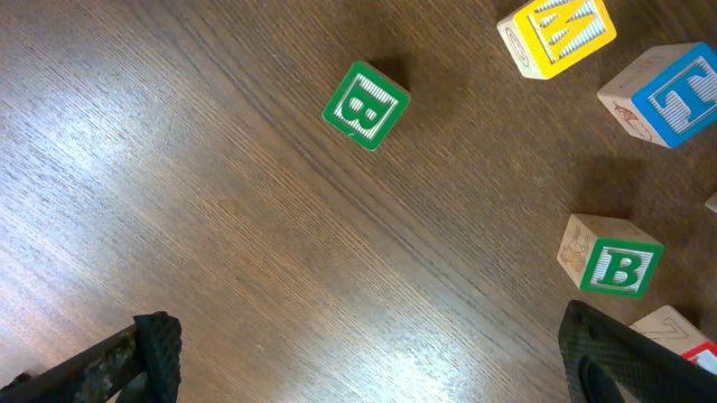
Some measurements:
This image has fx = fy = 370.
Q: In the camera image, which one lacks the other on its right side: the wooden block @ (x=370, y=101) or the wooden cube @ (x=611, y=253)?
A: the wooden cube
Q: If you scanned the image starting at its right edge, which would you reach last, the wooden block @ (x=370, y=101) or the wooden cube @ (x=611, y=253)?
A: the wooden block
